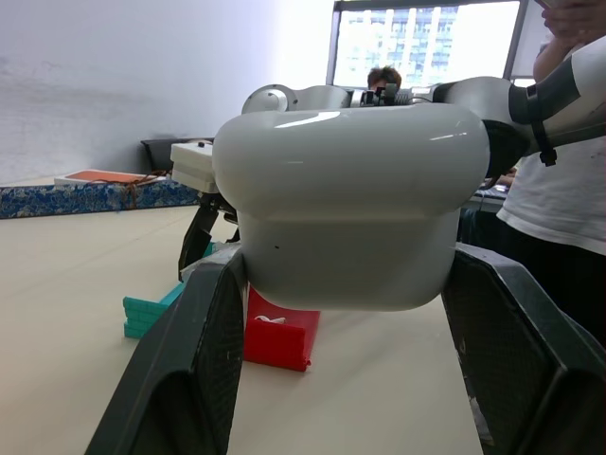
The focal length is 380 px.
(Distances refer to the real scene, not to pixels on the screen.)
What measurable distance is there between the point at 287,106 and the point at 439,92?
13.6 centimetres

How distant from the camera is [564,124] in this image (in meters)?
0.308

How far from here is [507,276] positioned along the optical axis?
0.235ft

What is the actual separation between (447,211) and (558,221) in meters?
1.014

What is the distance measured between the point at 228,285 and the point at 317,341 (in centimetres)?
26.0

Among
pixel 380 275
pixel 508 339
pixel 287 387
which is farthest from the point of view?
pixel 287 387

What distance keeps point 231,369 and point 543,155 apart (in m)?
0.363

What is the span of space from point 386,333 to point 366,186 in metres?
0.305

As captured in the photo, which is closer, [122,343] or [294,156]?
[294,156]

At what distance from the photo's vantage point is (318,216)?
80 mm

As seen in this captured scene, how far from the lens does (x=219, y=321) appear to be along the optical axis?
7.0 centimetres

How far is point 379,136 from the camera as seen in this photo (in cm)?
7.2

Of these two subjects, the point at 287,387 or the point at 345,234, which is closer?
the point at 345,234

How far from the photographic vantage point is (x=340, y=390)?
0.892 ft

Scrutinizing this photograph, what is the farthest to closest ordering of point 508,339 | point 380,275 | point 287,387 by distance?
point 287,387 > point 380,275 > point 508,339

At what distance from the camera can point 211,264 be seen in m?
0.084

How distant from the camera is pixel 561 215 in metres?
0.894

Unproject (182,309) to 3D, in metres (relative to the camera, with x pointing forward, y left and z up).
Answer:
(0.068, 0.021, -0.014)

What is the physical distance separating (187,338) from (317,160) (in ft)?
0.130

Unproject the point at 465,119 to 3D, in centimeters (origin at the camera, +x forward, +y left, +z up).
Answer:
(7.2, -3.2, 2.1)

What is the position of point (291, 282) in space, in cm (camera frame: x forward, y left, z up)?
(9.2, 0.2, -1.3)

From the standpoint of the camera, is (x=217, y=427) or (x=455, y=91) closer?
(x=217, y=427)

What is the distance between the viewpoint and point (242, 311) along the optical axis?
0.090 m
